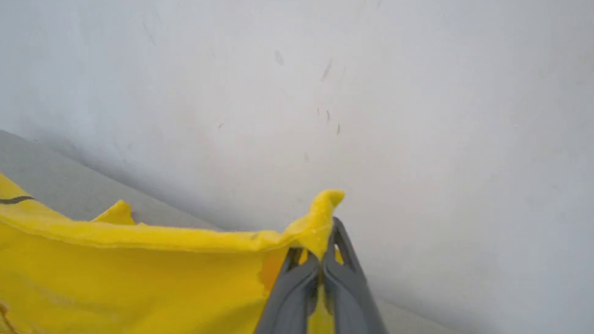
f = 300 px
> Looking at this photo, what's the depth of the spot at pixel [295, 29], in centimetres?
Roughly 35.7 cm.
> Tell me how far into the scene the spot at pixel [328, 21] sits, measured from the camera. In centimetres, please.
33.8 cm from the camera.
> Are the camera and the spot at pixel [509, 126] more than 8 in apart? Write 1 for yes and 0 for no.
1
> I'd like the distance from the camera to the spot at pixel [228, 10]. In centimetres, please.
Looks like 38.0 cm.
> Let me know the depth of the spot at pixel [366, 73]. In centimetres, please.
Somewhere near 34.7 cm.
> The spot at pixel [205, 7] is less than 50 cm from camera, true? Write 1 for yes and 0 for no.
1
